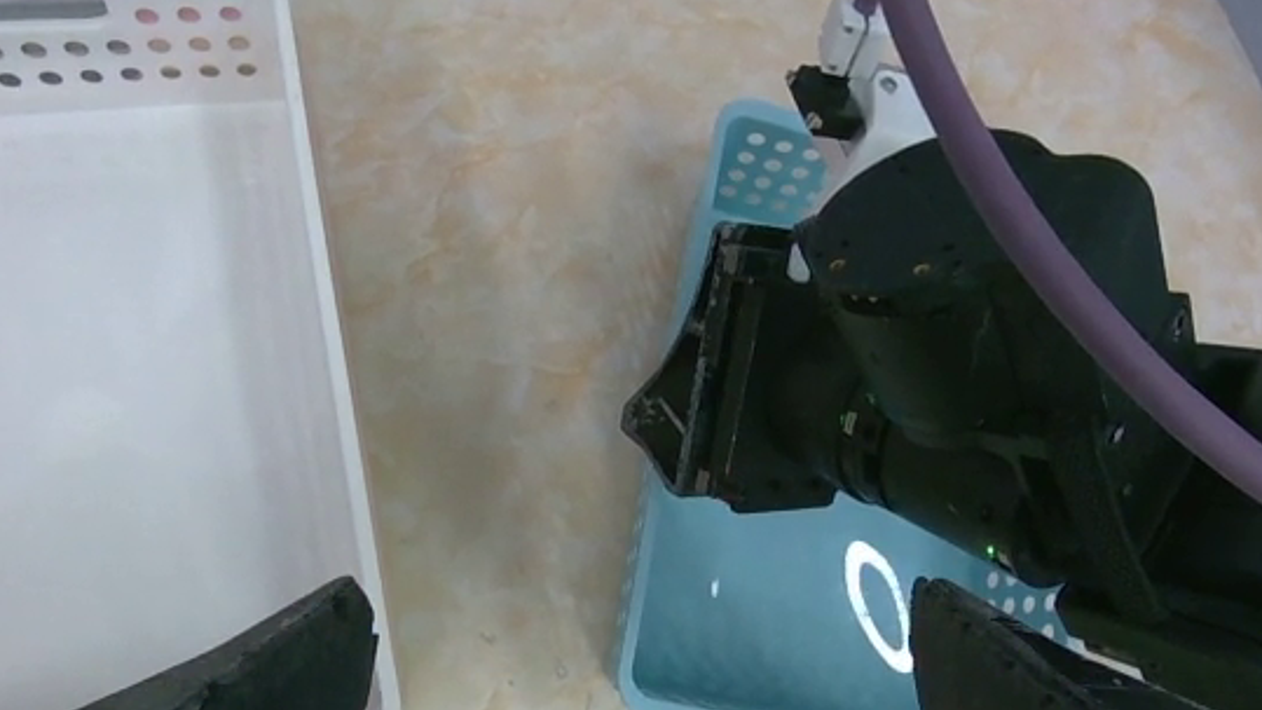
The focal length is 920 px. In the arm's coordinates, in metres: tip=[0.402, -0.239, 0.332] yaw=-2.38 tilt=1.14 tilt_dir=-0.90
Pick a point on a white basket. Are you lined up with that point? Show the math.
White basket: at (118, 448)
Spot straight below the gripper: (521, 689)
Gap right in the image ≈ -0.163 m
Gap up in the image ≈ 0.084 m
Image right, in the arm's axes = (cos(yaw), sin(yaw)) = (cos(-2.38), sin(-2.38)) = (-0.724, -0.690)
Image up, in the arm's axes = (-sin(yaw), cos(yaw)) = (0.690, -0.724)
Move = gap right × image right + gap up × image up = -0.163 × (-0.724, -0.690) + 0.084 × (0.690, -0.724) = (0.176, 0.052) m
Goal = tip + move = (0.402, -0.239) + (0.176, 0.052) = (0.578, -0.187) m
Distance to move = √(0.176² + 0.052²) = 0.184 m
Lined up (within 0.02 m)? 0.184 ≥ 0.02, so no
